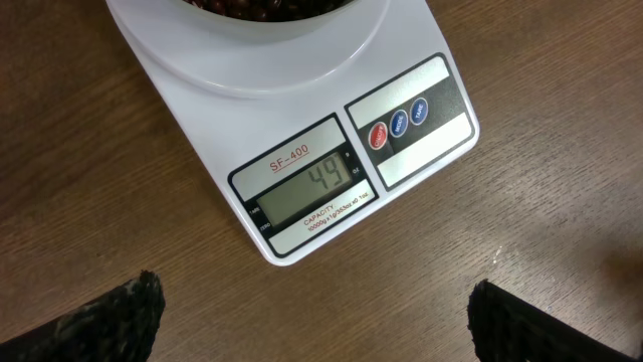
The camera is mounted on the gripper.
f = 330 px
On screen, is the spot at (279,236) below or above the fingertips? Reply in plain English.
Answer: In the picture, the spot at (279,236) is above the fingertips.
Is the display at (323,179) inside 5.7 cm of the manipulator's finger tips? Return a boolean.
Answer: False
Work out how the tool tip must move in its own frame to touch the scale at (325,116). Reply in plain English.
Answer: 0.2 cm to the right, 2.6 cm up and 10.3 cm forward to reach the scale.
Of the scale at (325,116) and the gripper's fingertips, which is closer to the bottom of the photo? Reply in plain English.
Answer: The gripper's fingertips are closer to the bottom edge than the scale at (325,116).
